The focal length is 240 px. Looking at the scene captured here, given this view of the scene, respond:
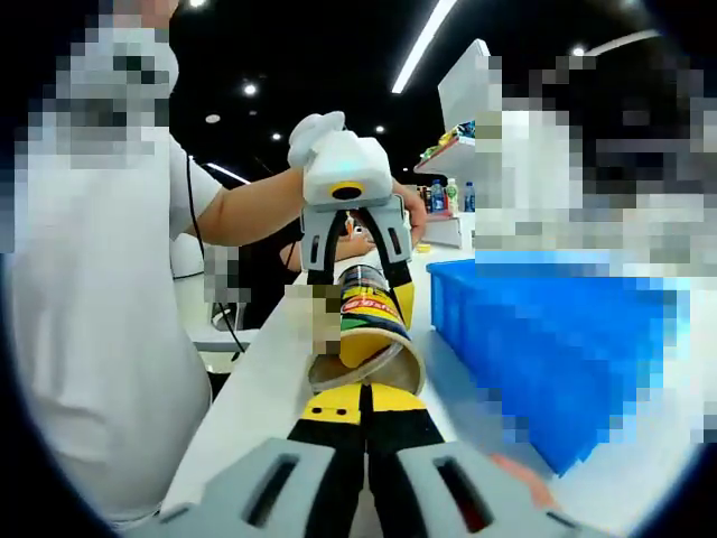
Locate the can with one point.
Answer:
(364, 325)

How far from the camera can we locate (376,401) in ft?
0.288

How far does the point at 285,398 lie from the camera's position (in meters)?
0.150

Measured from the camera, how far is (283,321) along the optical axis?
309mm

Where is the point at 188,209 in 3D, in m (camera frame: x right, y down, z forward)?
(-0.271, -0.093, 0.266)

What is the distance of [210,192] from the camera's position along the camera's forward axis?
0.300 meters

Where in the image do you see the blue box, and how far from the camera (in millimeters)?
[560, 348], 72 millimeters

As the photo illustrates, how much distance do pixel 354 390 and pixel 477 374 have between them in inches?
4.28

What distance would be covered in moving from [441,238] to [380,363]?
117.1 centimetres

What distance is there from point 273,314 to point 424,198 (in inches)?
52.13

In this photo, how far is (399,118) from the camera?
136.72 inches

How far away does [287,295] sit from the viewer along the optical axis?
1.452 ft

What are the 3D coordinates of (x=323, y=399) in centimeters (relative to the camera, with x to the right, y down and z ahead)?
(-2.0, 5.3, 8.7)

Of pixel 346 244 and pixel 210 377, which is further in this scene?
pixel 346 244

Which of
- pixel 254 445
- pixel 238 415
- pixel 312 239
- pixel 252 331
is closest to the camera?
pixel 254 445

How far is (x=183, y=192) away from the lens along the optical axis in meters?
0.247

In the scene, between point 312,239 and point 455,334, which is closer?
point 455,334

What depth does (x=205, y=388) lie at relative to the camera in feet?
0.673

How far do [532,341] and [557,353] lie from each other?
0.73 inches
